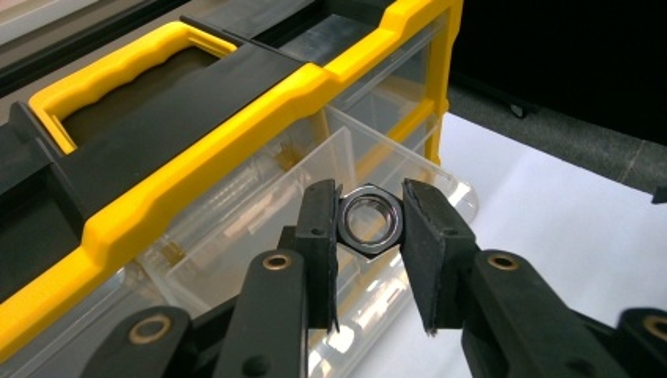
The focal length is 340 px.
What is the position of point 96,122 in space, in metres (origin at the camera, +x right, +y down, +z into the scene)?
(-0.142, -0.040, 0.204)

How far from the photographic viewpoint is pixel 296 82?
17.0 cm

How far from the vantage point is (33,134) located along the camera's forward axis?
18.1 cm

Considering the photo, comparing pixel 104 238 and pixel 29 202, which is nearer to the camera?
pixel 104 238

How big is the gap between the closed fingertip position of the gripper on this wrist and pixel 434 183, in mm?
56

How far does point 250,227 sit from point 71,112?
0.145 metres

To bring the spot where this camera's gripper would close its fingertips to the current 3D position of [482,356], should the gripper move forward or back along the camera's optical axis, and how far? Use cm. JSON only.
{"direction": "back", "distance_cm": 4.7}

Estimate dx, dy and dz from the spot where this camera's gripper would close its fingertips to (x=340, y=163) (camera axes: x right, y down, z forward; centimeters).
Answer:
(-0.6, -2.1, 8.1)

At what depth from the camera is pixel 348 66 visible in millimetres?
187

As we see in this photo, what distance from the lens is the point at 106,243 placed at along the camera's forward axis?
0.422 feet

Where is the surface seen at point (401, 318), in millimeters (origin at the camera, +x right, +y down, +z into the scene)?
(80, 151, 393)

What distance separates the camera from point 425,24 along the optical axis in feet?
0.701

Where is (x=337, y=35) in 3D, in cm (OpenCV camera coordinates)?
(0.3, -9.4, 21.0)

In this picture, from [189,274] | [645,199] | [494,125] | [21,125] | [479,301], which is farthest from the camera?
[494,125]

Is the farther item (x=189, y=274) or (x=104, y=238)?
(x=189, y=274)

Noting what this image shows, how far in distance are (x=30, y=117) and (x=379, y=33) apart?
0.677 ft

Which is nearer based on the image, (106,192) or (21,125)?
(106,192)

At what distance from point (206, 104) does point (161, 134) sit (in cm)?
2.6

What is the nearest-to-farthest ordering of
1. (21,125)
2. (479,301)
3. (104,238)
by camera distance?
(479,301) < (104,238) < (21,125)

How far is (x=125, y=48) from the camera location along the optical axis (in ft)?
0.750

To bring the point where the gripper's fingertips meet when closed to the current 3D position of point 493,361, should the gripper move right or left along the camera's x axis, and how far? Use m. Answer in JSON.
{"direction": "right", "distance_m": 0.019}

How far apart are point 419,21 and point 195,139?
151 mm

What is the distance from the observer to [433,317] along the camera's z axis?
3.12 inches

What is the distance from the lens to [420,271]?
8.5cm

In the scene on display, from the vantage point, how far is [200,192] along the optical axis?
153 mm

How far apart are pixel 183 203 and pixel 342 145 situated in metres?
0.085

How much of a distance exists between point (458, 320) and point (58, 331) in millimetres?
151
